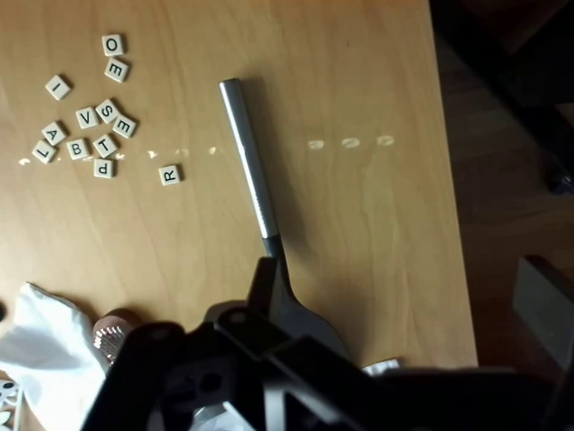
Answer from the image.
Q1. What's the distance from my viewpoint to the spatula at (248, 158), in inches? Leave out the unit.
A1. 17.2

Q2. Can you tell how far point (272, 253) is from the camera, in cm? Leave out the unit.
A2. 44.7

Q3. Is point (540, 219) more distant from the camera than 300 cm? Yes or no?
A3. no

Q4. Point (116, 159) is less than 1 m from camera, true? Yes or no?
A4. yes

